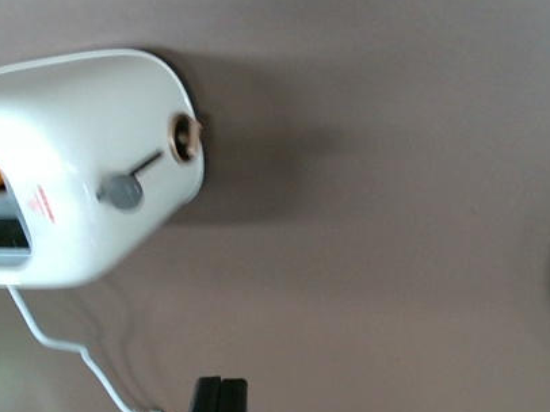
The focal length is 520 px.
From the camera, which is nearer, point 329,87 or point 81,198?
point 81,198

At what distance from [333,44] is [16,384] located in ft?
2.035

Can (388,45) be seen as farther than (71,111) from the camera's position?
Yes

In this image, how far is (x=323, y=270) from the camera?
46.0cm

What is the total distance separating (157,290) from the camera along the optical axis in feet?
1.750

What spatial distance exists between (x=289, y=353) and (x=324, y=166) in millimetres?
205

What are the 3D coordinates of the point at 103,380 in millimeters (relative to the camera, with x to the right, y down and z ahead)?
(-196, 200, 587)

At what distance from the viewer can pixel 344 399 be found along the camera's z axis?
52.0cm

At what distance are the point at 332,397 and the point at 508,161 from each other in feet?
0.957

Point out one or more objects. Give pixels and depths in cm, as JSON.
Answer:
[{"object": "cream-white rounded toaster", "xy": [77, 147], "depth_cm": 29.8}, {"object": "tiny grey round knob", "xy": [121, 193], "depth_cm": 30.5}]

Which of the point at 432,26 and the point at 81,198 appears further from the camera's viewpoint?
the point at 432,26

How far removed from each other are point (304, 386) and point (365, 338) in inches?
3.81

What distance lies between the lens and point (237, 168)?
0.441 meters

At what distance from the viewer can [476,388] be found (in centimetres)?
46.6

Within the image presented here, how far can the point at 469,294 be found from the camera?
0.428 meters

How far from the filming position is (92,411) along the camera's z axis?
26.14 inches

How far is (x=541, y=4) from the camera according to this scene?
1.069ft

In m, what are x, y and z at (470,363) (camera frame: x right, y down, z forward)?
(0.171, 0.138, 0.457)
